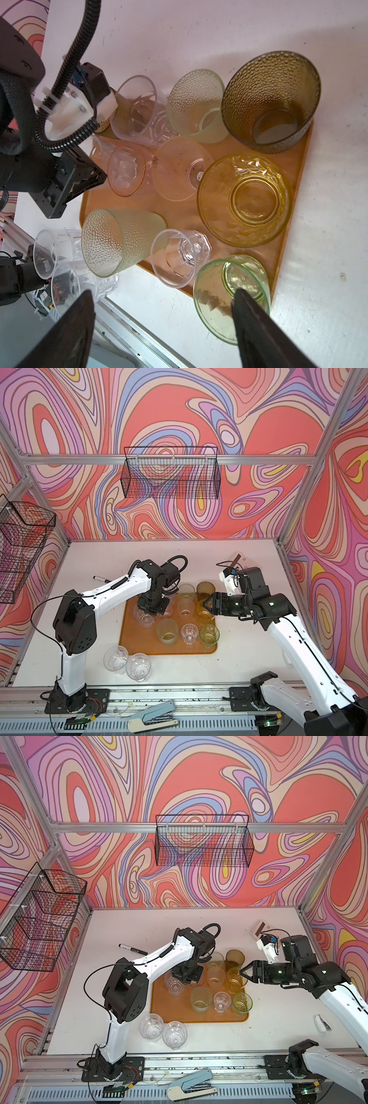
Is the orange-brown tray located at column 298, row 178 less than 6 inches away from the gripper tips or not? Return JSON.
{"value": false}
